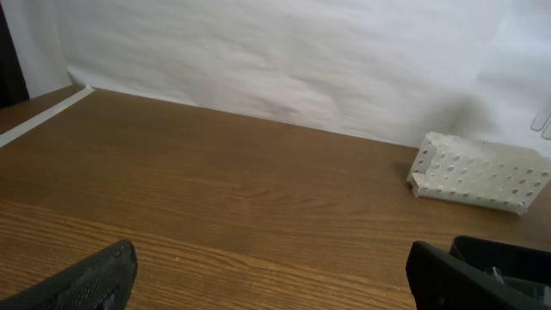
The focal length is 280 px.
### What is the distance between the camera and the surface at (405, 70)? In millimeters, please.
Approximately 543 mm.

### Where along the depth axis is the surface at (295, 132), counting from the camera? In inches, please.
Approximately 23.6 in.

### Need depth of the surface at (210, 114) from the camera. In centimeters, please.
Approximately 62.0 cm.

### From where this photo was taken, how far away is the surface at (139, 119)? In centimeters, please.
Approximately 55.3 cm.

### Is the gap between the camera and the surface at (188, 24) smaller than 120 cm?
Yes.

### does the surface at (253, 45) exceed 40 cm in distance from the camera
Yes.

